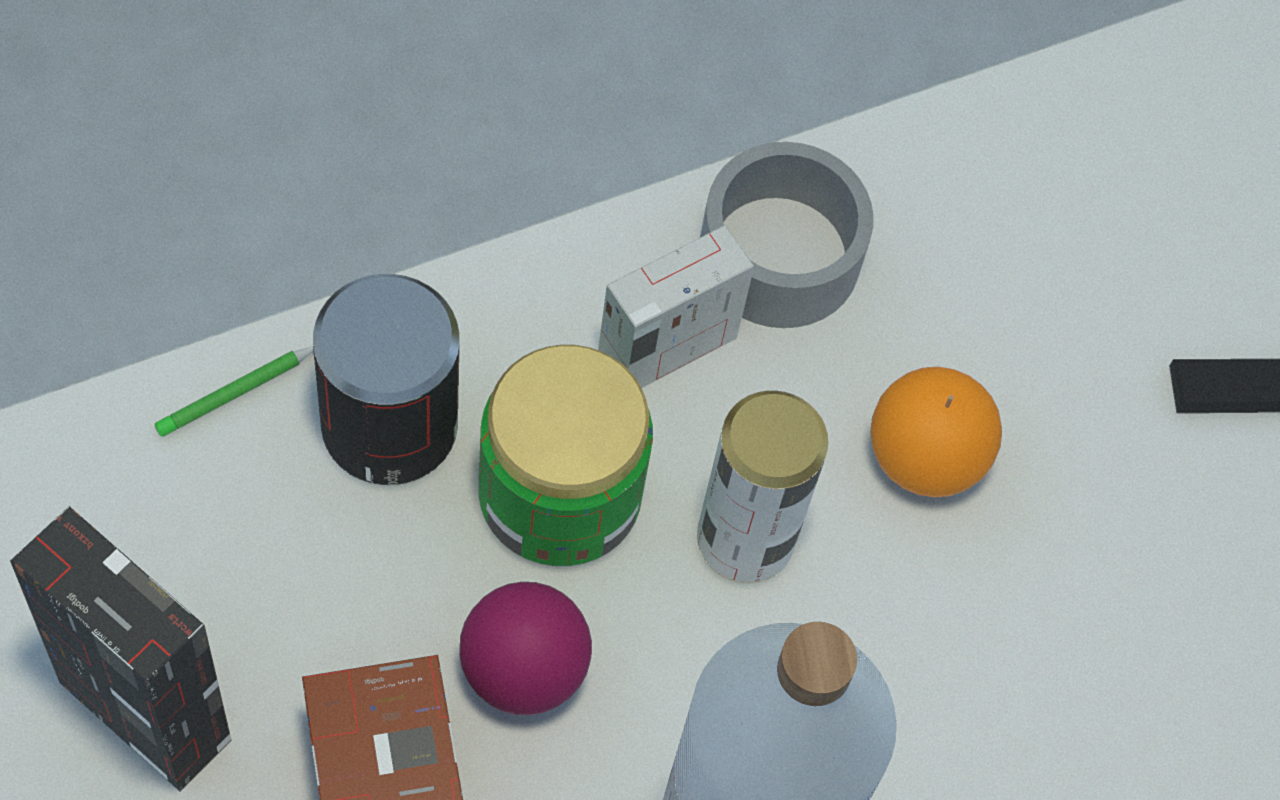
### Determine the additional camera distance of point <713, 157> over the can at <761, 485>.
1.09 m

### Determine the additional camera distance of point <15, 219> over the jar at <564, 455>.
0.98 m

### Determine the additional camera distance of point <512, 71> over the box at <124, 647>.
1.22 m

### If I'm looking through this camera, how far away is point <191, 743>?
1.22 m

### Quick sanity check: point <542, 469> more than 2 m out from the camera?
No

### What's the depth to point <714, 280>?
1.31 m

